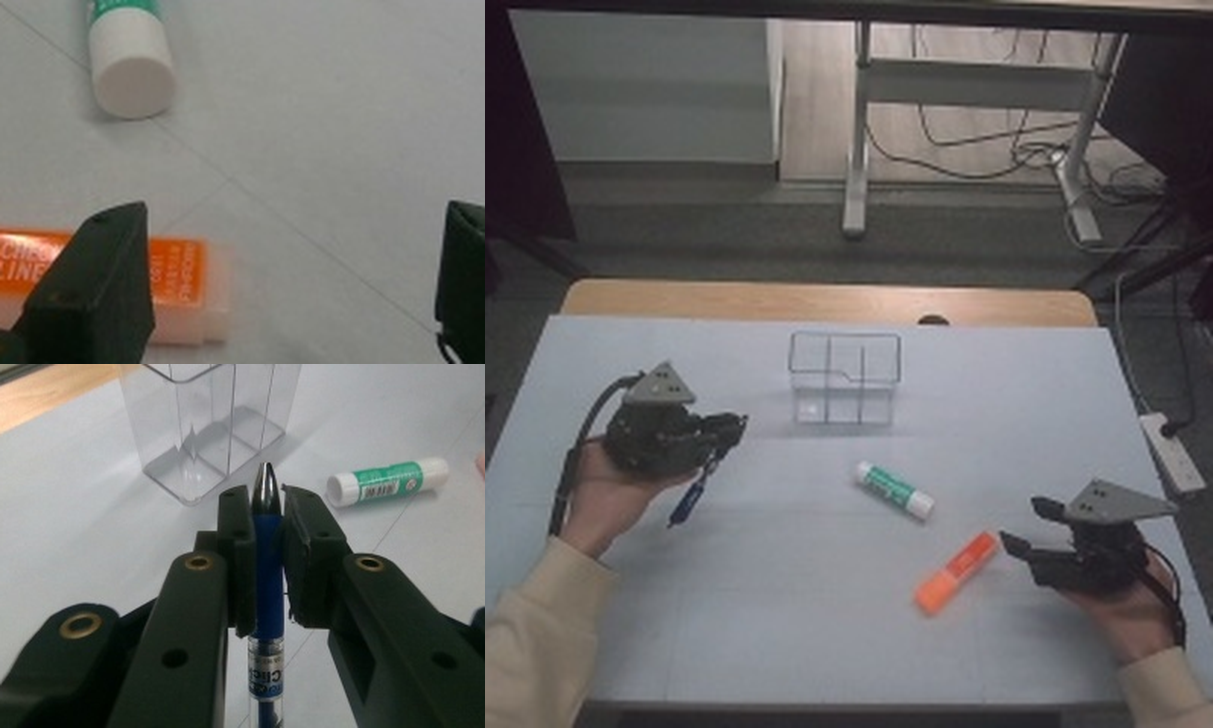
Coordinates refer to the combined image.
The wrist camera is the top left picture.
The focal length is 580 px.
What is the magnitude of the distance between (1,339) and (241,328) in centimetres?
8.5

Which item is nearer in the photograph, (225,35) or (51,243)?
(51,243)

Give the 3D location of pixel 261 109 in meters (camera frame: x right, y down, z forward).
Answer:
(0.007, -0.024, 0.196)

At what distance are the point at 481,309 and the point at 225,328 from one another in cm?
6.7

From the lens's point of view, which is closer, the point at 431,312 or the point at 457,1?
the point at 431,312

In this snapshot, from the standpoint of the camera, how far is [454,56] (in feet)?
0.71

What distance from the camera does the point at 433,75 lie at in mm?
209

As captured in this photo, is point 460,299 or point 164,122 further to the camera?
point 164,122

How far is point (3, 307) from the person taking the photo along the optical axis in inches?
5.17

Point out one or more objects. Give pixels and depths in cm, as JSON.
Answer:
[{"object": "green-and-white glue stick", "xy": [122, 9], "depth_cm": 18.8}]

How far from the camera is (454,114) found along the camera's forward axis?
19.7 centimetres

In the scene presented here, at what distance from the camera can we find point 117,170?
0.18 meters

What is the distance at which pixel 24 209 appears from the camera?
16.7 cm

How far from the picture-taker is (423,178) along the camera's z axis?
17.9 centimetres

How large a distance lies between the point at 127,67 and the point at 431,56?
11.3cm

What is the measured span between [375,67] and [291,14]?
42 millimetres

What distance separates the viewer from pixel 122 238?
85 mm

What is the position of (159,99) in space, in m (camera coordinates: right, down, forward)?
(-0.027, -0.026, 0.185)
